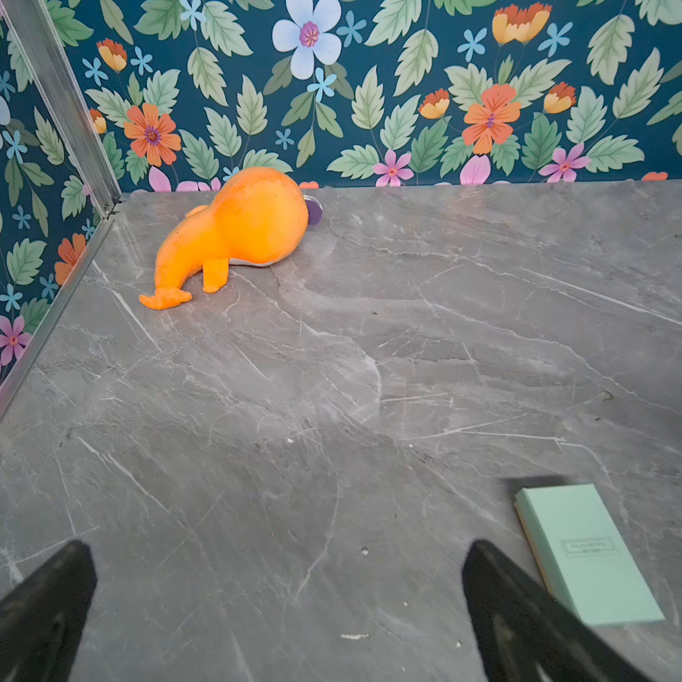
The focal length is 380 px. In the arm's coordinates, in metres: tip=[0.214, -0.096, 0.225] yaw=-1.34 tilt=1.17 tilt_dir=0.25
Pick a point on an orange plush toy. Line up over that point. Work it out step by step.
Orange plush toy: at (248, 231)
Spot straight below the gripper: (304, 643)
Error right in the image ≈ -0.049 m
Error up in the image ≈ 0.351 m
Image right, in the arm's axes = (cos(yaw), sin(yaw)) = (cos(-1.34), sin(-1.34)) = (0.229, -0.973)
Image up, in the arm's axes = (-sin(yaw), cos(yaw)) = (0.973, 0.229)
Move = error right · image right + error up · image up = -0.049 · (0.229, -0.973) + 0.351 · (0.973, 0.229) = (0.330, 0.128) m
Target = tip + move = (0.214, -0.096) + (0.330, 0.128) = (0.544, 0.032) m
Distance to move = √(0.330² + 0.128²) = 0.354 m
Lined up before the move (within 0.02 m)? 0.354 ≥ 0.02, so no
